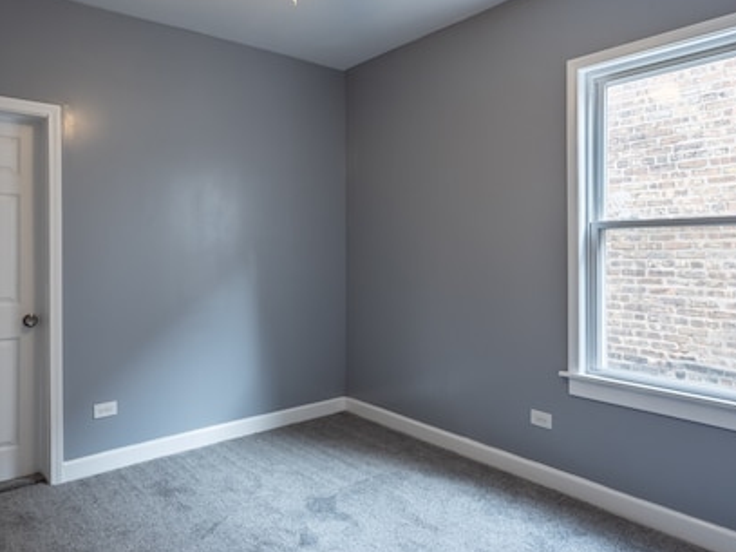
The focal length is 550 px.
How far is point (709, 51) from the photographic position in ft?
8.07

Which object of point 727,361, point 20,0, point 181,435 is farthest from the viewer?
point 181,435

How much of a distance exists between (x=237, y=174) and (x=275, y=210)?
391 mm

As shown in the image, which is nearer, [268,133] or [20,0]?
[20,0]

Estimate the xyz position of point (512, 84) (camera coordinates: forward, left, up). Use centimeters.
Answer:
(316, -83, 111)

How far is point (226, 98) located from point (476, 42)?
170 centimetres

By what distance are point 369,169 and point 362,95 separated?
588 millimetres

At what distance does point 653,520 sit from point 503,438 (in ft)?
2.88

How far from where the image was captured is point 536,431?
3.12m

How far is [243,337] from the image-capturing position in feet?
12.8

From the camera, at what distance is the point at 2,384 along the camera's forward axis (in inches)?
121

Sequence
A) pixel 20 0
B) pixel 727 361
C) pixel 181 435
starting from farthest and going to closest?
pixel 181 435, pixel 20 0, pixel 727 361

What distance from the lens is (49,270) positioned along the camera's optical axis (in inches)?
120

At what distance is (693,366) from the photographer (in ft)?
8.44

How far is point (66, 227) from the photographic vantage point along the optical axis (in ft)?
10.2

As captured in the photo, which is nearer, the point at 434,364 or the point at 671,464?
the point at 671,464

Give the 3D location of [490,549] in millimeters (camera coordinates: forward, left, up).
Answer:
(2444, -537, -1195)

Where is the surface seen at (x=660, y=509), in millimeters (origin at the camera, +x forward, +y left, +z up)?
(2598, -1357, -1080)

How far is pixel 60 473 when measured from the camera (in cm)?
310

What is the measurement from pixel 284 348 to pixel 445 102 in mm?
2095

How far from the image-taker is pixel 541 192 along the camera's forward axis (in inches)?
120

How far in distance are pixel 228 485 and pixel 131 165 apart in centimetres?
199

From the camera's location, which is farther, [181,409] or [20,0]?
[181,409]
